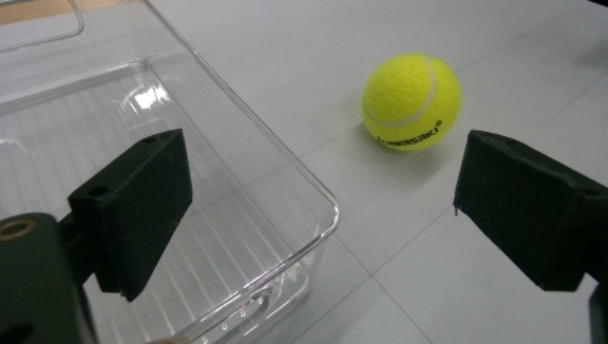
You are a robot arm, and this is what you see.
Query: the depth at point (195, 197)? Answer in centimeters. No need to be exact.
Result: That's 19 cm.
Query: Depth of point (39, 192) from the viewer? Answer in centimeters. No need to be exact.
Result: Somewhere near 19 cm.
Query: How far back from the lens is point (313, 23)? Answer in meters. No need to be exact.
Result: 0.35 m or so.
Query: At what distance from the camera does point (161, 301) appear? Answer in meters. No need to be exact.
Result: Roughly 0.15 m.
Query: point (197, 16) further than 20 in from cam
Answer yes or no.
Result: No
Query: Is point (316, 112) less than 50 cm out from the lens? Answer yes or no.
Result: Yes
